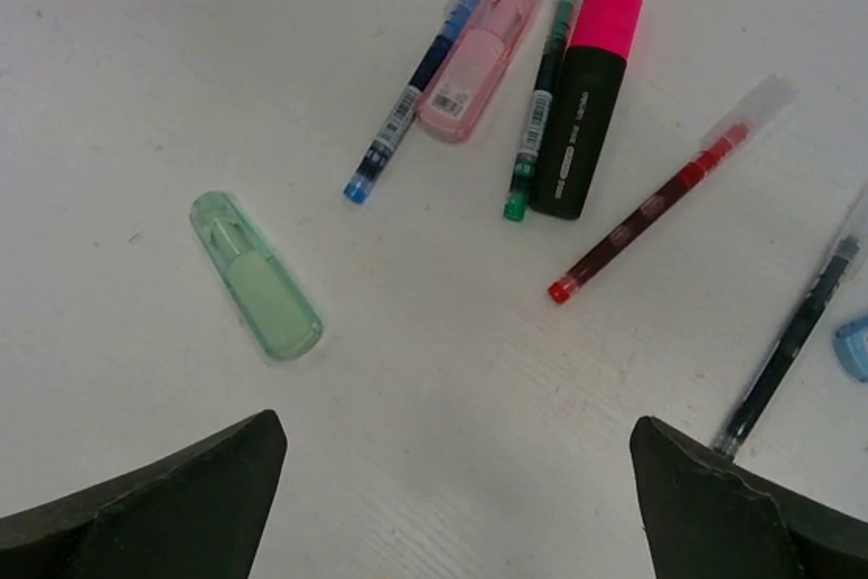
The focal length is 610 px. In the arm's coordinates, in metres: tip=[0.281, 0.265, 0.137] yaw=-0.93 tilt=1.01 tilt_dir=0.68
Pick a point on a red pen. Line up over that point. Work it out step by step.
Red pen: pixel (763, 105)
Going straight down, the gripper lands at: (482, 433)
Gap right in the picture ≈ 0.125 m
Gap up in the picture ≈ 0.148 m
Picture right, in the arm's axes = (cos(yaw), sin(yaw)) = (cos(-0.93), sin(-0.93)) = (0.598, -0.802)
Picture up, in the arm's axes = (-sin(yaw), cos(yaw)) = (0.802, 0.598)
Move = gap right × picture right + gap up × picture up = 0.125 × (0.598, -0.802) + 0.148 × (0.802, 0.598) = (0.193, -0.012) m
New position = tip + move = (0.281, 0.265) + (0.193, -0.012) = (0.474, 0.253) m
Length of the move = √(0.193² + (-0.012)²) = 0.193 m
Lined up before moving (within 0.02 m)? 0.193 ≥ 0.02, so no
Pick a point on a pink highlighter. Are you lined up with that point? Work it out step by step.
Pink highlighter: pixel (455, 103)
Going straight down, the gripper lands at: (482, 433)
Gap right in the picture ≈ -0.012 m
Gap up in the picture ≈ 0.144 m
Picture right, in the arm's axes = (cos(yaw), sin(yaw)) = (cos(-0.93), sin(-0.93)) = (0.598, -0.802)
Picture up, in the arm's axes = (-sin(yaw), cos(yaw)) = (0.802, 0.598)
Move = gap right × picture right + gap up × picture up = -0.012 × (0.598, -0.802) + 0.144 × (0.802, 0.598) = (0.108, 0.096) m
New position = tip + move = (0.281, 0.265) + (0.108, 0.096) = (0.389, 0.361) m
Length of the move = √(0.108² + 0.096²) = 0.144 m
Lined up (within 0.02 m)? 0.144 ≥ 0.02, so no
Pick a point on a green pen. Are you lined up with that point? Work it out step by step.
Green pen: pixel (540, 103)
Going straight down, the gripper lands at: (482, 433)
Gap right in the picture ≈ 0.025 m
Gap up in the picture ≈ 0.146 m
Picture right, in the arm's axes = (cos(yaw), sin(yaw)) = (cos(-0.93), sin(-0.93)) = (0.598, -0.802)
Picture up, in the arm's axes = (-sin(yaw), cos(yaw)) = (0.802, 0.598)
Move = gap right × picture right + gap up × picture up = 0.025 × (0.598, -0.802) + 0.146 × (0.802, 0.598) = (0.132, 0.067) m
New position = tip + move = (0.281, 0.265) + (0.132, 0.067) = (0.413, 0.332) m
Length of the move = √(0.132² + 0.067²) = 0.148 m
Lined up (within 0.02 m)? 0.148 ≥ 0.02, so no
